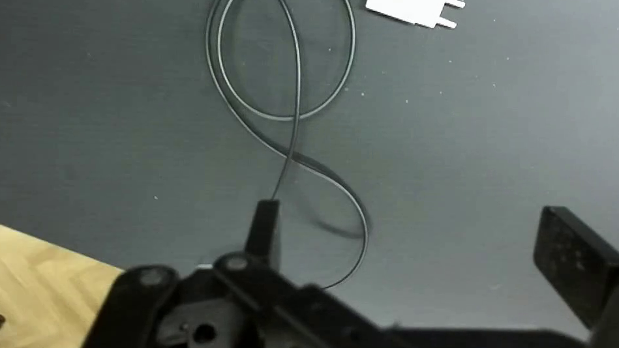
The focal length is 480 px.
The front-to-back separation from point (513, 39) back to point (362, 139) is 0.067m.
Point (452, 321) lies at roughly 0.595m from the camera.
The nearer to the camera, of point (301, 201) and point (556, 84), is point (556, 84).
